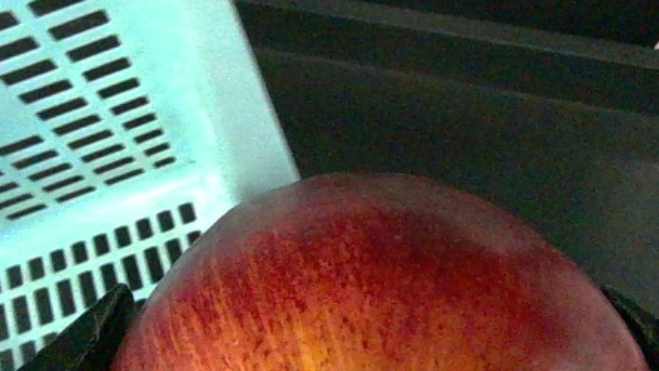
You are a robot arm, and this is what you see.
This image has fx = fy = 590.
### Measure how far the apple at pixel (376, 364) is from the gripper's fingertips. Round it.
4 cm

